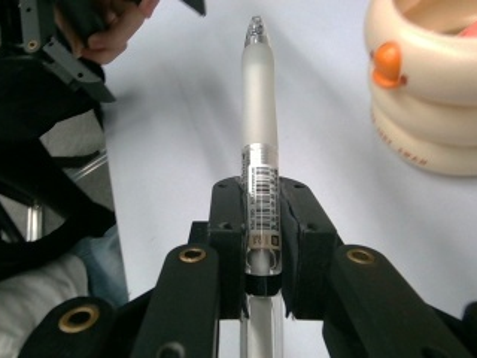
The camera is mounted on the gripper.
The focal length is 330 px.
Longest visible extent of the orange beak-like knob at [388, 78]?
[A] 4.4 centimeters
[B] 2.0 centimeters
B
Find the true width of the orange beak-like knob at [388, 78].
[A] 2.2 centimeters
[B] 1.2 centimeters
B
Distance of the pen at [258, 178] relative to the orange beak-like knob at [388, 78]?
[A] 10.0 centimeters
[B] 18.0 centimeters
A
